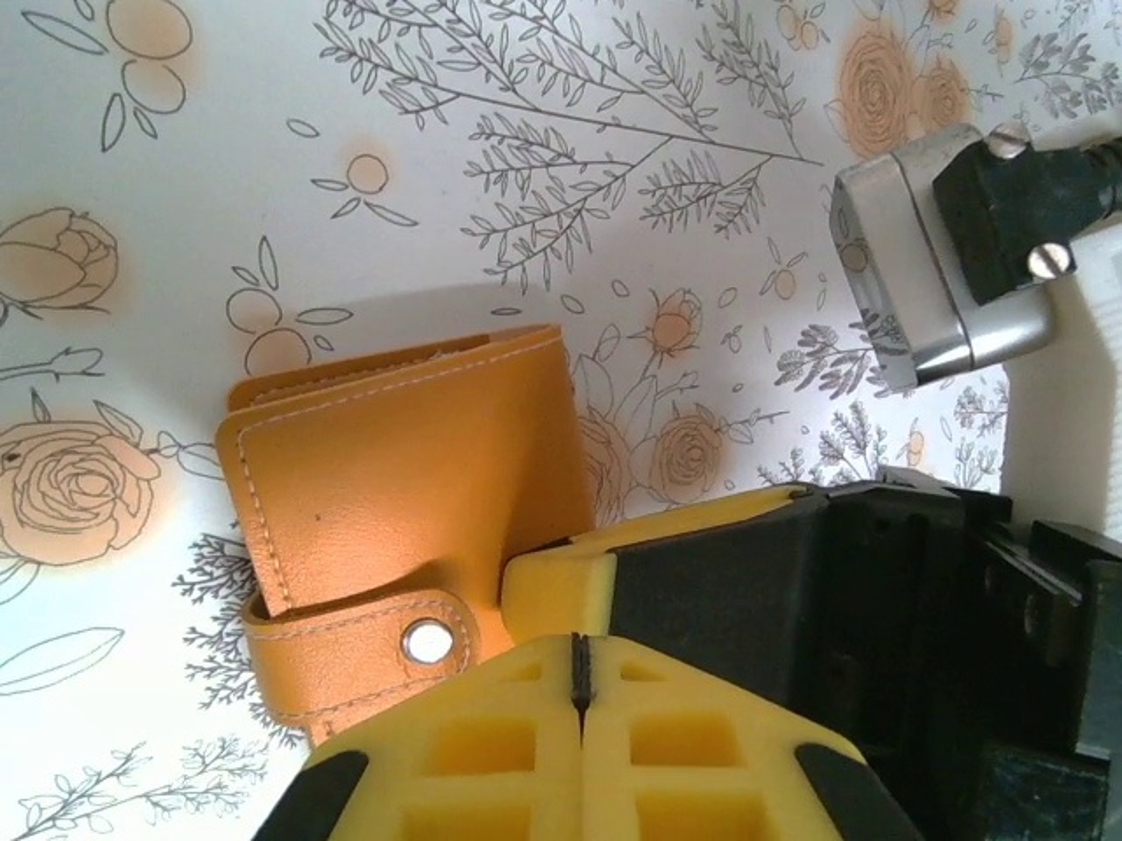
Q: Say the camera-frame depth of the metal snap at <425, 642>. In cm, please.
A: around 13.5 cm
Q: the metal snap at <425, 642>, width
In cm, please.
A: around 1.0 cm
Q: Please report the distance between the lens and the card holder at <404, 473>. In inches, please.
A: around 5.3 in
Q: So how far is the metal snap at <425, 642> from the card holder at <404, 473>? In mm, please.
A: around 34 mm
